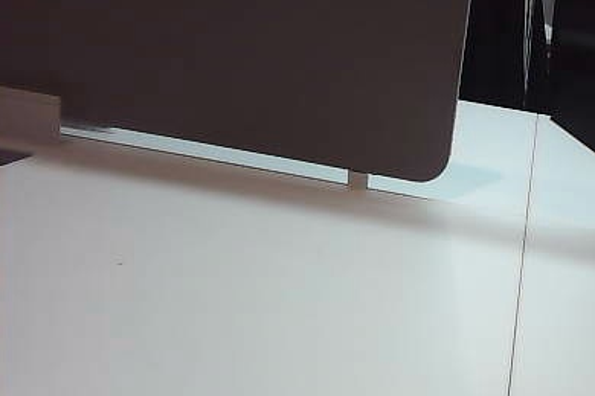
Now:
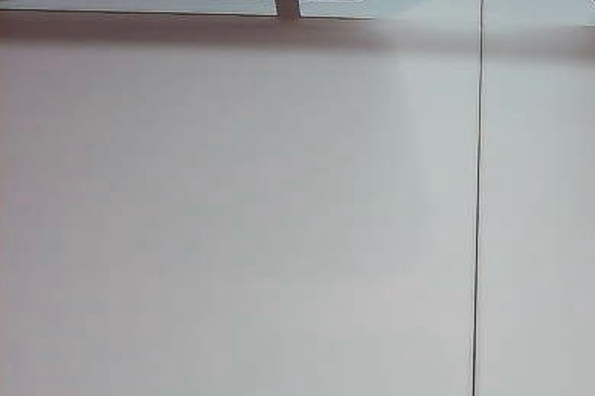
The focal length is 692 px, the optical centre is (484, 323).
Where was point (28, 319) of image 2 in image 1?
out of view
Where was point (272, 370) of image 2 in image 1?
out of view
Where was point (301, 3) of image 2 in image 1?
[370, 178]
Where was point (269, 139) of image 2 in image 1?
[326, 302]
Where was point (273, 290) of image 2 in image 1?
out of view
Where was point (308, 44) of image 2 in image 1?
[371, 216]
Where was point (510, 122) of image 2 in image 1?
[544, 317]
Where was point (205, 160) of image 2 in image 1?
[266, 315]
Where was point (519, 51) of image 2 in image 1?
[558, 248]
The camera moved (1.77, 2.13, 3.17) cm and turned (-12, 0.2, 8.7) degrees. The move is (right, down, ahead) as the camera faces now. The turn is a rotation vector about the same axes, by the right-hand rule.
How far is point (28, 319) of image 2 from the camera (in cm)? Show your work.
In image 1: out of view, so can't triangulate
Estimated depth: about 31.9 cm
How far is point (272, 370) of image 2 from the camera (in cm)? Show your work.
In image 1: out of view, so can't triangulate
Estimated depth: about 29.7 cm
